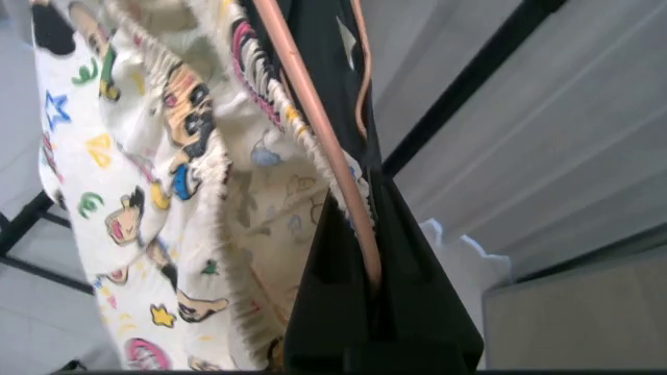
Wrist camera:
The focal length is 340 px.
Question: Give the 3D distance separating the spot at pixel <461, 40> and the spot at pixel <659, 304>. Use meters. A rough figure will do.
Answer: 0.90

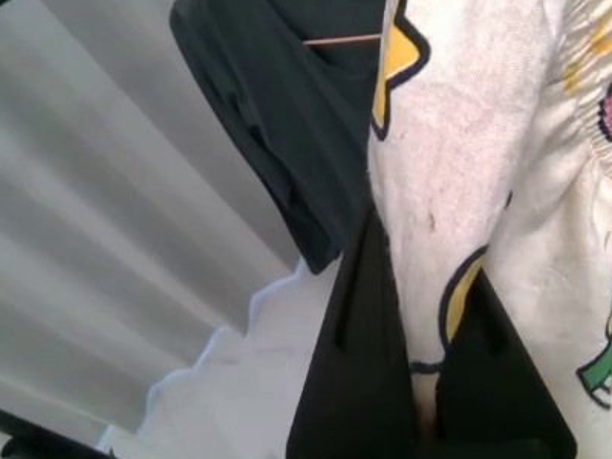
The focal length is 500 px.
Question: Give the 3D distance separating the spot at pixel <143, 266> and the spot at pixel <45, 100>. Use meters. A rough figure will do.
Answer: 0.48

